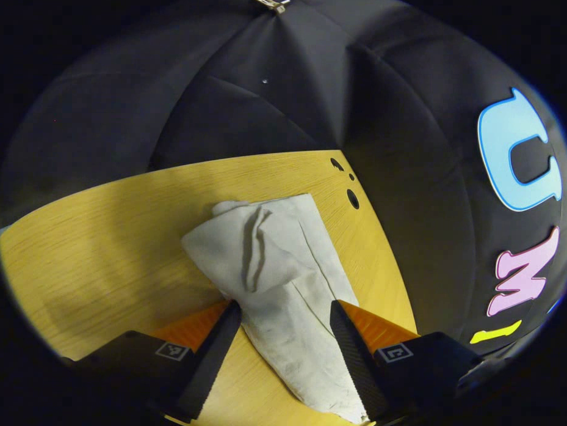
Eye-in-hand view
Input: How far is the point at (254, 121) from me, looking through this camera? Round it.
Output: 50 cm, roughly.
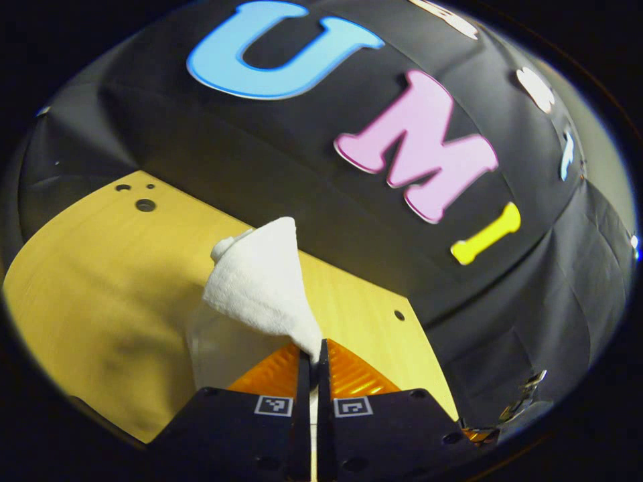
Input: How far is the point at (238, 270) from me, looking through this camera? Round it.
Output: 11 cm, roughly.
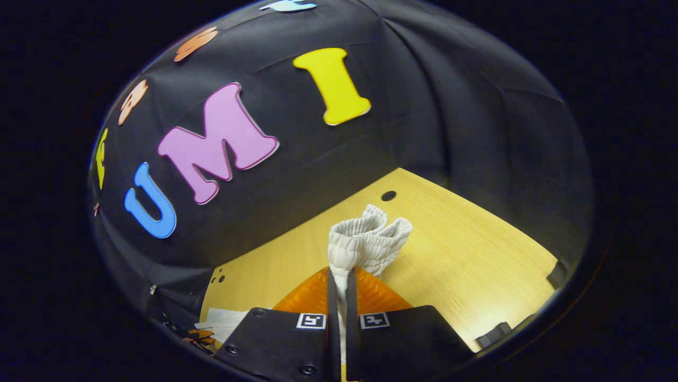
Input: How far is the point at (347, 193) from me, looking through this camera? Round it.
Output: 47 cm, roughly.
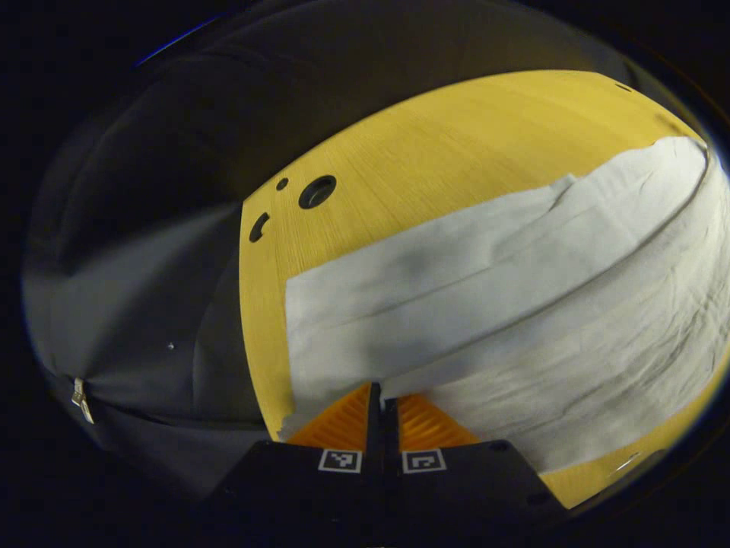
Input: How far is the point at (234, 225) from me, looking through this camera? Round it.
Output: 43 cm, roughly.
